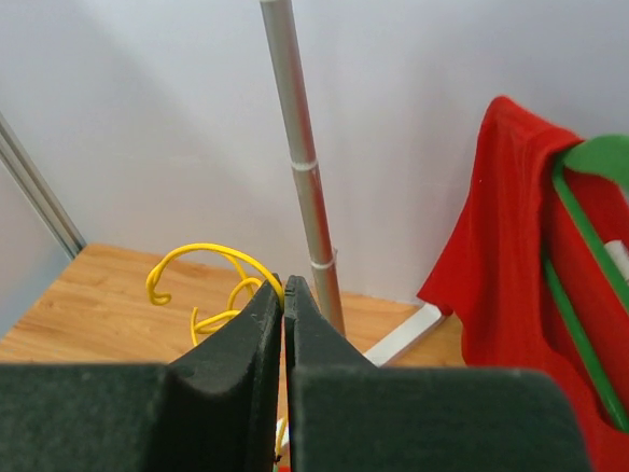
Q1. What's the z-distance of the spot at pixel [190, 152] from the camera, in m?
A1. 0.644 metres

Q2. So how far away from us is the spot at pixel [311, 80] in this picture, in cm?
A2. 50.4 centimetres

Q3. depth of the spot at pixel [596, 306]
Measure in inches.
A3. 9.7 inches

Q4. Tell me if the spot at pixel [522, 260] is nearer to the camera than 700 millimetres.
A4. Yep

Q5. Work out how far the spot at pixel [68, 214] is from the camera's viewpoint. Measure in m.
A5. 0.876 metres

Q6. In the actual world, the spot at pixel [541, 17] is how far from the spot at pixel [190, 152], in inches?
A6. 17.8 inches

